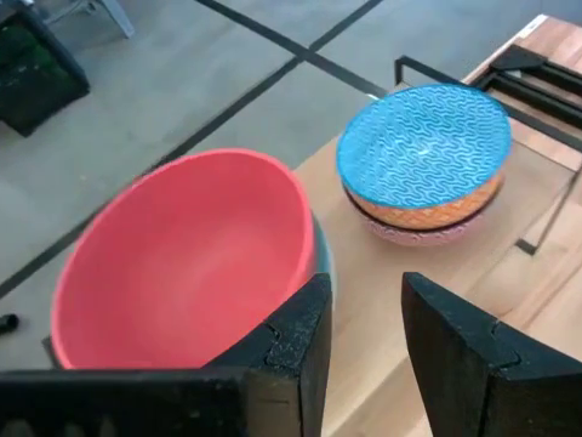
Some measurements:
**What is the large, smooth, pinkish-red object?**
A bowl.

**Which is at a greater distance from the camera, point [98, 390] or point [38, 145]?**
Point [38, 145] is deeper.

**Estimate the real-world distance between point [38, 145] and point [375, 253]. A rough figure will do.**
Close to 2.4 meters.

**Give the depth of point [375, 253] relative to the camera. A rough figure will do.**
Around 0.3 meters.

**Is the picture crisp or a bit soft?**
The picture is a bit soft, with fine details slightly blurred.

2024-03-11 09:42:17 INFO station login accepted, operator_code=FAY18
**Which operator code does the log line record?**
The log line records the operator code FAY18.

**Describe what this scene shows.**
A gripper's two dark jaws reach over a light wooden surface holding several colorful bowls. Some patterned bowls are stacked together, and a large plain one sits nearer the gripper. A grey floor with dark lines is visible beyond the table.

**between point [261, 120] and the red bowl seen at [186, 262] which is further from camera**
Point [261, 120] is further away.

